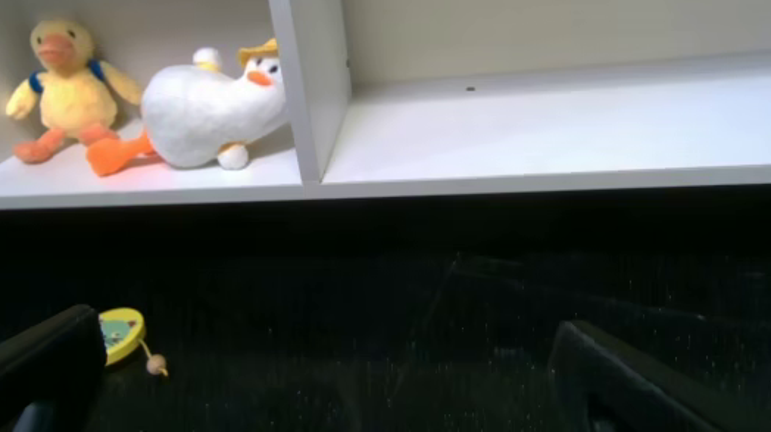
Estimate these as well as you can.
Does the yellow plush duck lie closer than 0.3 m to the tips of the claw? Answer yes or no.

no

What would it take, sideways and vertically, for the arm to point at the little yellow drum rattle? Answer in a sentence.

For the TCP to aim directly at the little yellow drum rattle, the required in-plane correction is 0.155 m to the left and 0.183 m down.

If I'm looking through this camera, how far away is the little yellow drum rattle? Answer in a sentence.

In this image, the depth of the little yellow drum rattle is roughly 0.344 m.

